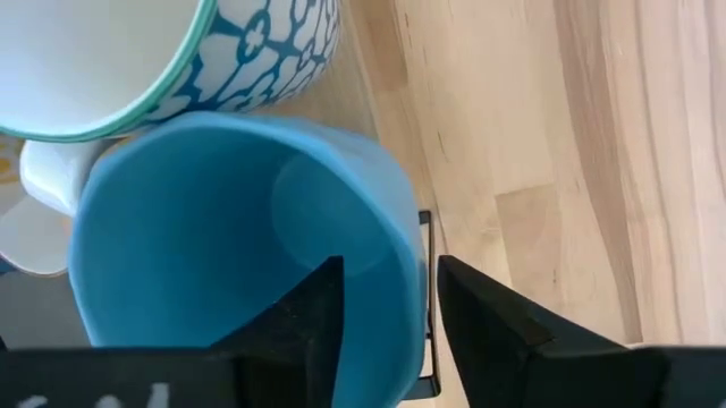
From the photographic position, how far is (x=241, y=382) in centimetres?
3.6

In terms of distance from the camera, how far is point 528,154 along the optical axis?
11.26 inches

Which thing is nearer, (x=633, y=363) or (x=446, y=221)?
(x=633, y=363)

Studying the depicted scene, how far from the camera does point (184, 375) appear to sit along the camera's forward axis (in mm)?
35

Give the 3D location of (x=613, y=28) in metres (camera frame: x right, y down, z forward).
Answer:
(0.177, -0.124, 0.255)

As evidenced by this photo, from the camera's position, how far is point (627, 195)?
0.915 ft

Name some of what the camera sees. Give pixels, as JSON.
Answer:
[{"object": "blue mug", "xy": [227, 238]}]

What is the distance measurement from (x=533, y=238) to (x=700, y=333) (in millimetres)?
151

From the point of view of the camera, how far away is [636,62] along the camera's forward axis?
257mm

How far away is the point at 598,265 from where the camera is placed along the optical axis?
0.29 metres

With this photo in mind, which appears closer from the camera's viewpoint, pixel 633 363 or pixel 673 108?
pixel 633 363

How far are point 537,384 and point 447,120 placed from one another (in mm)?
257

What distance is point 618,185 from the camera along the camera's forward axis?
10.96 inches

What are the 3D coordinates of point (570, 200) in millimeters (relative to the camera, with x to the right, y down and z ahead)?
(165, -4, 288)

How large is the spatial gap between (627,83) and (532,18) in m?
0.08

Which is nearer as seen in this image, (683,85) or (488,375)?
(488,375)

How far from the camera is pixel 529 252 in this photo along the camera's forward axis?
0.30 meters

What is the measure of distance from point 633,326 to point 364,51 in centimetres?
31.5
